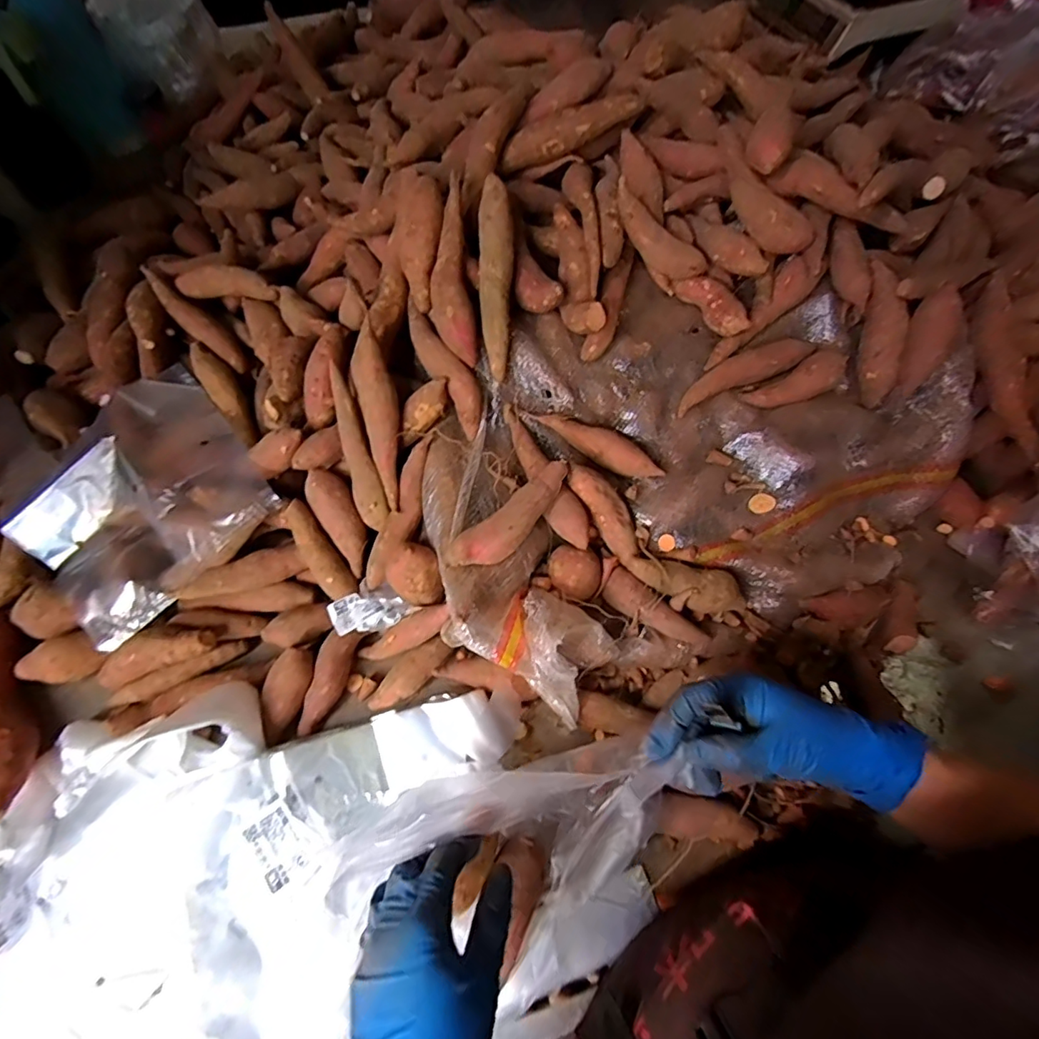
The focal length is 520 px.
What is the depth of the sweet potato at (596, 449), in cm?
50.2
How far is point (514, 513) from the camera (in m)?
0.429
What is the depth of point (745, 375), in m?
0.519
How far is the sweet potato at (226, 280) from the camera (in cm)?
57.4
